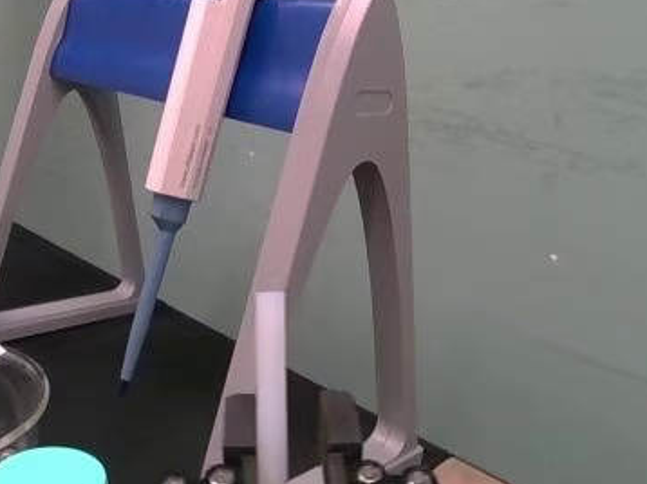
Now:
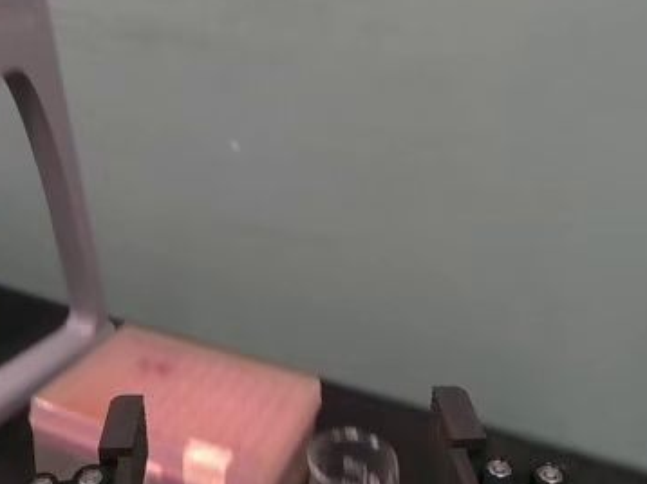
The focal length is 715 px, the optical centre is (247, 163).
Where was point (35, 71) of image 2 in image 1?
[385, 165]
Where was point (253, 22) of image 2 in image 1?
[592, 121]
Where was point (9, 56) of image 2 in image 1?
[365, 149]
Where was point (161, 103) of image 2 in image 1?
[473, 200]
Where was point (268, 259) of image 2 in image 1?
[583, 390]
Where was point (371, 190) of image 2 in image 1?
out of view
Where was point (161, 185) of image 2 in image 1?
[463, 286]
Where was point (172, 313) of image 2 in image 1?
[459, 429]
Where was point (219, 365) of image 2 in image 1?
out of view
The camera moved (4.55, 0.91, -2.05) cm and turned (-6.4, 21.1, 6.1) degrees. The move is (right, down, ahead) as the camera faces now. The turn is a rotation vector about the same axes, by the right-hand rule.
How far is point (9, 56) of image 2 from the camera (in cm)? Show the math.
Same point in image 1: (365, 149)
Lens distortion: small
Without the rotation = (365, 149) rotated by (6.4, -21.1, -6.1) degrees = (92, 69)
Shift in x = 92 − 9 = 83 px
Pixels from centre = 92 − 247 = -155 px
Depth = (focal length × move right − pixels from centre × move ahead) / shift = (715 × 4.55 − (-155) × (-2.05)) / 83 = (3253.25 − 317.75) / 83 = 2935.5 / 83 = 35.4 cm
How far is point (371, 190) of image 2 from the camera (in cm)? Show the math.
Same point in image 1: out of view, so can't triangulate
Estimated depth ≈ 70.1 cm
